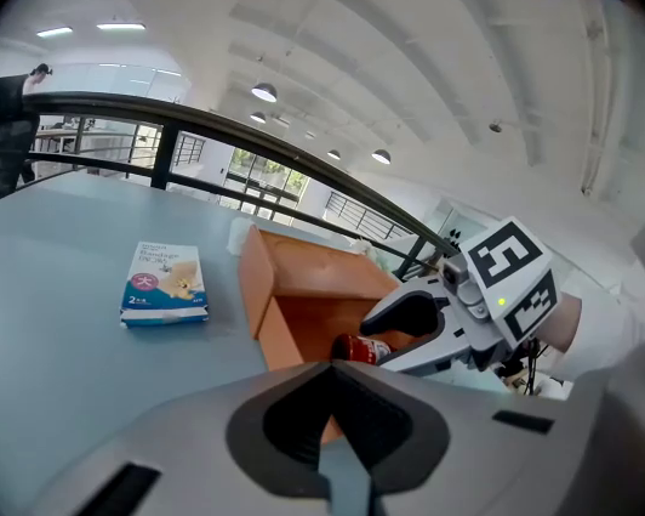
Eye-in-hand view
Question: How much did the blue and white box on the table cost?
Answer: I can't tell its price from the photo.

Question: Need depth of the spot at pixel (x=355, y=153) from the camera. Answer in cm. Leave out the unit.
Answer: 512.8

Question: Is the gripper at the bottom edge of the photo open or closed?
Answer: It's open.

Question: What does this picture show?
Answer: A blue-grey table holds a small blue and white box and an orange-brown open container, with a second gripper bearing black and white markers reaching towards a red item at the container, in a bright white room with railings.

